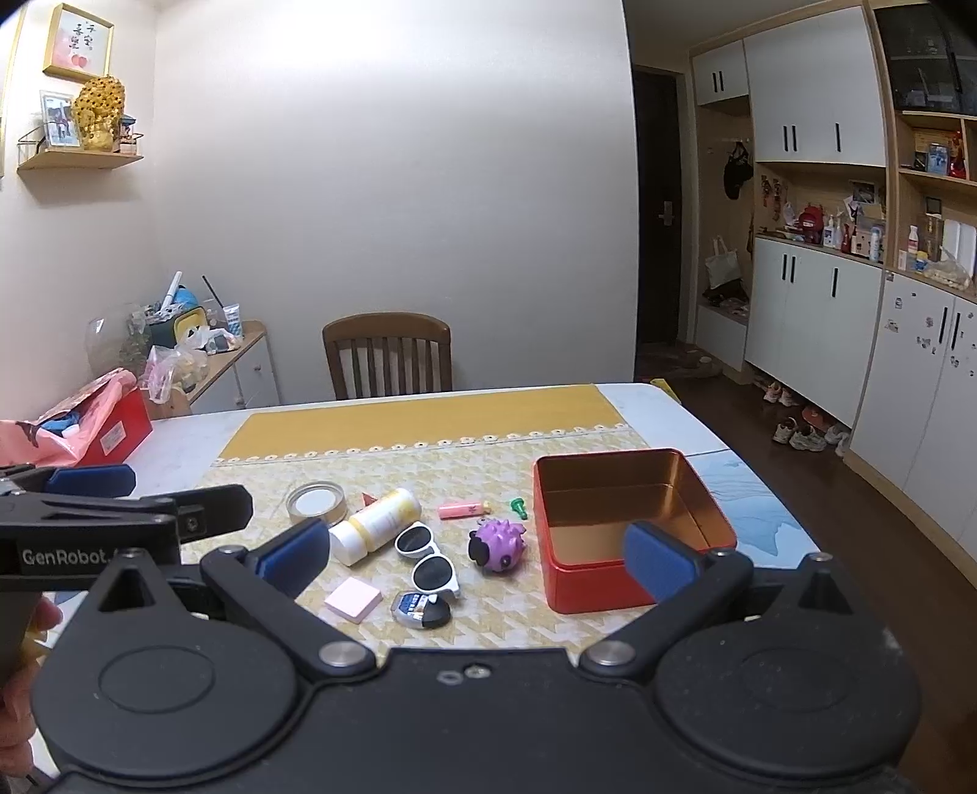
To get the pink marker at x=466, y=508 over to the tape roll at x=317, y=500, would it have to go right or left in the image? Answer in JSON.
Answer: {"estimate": "left"}
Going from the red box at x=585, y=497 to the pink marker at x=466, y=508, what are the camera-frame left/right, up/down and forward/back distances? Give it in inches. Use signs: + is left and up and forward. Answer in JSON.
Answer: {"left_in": 5.7, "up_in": -0.4, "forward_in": -0.5}
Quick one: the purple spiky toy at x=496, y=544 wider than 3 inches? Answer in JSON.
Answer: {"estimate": false}
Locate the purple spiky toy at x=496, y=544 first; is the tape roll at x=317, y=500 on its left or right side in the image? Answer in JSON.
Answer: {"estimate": "left"}
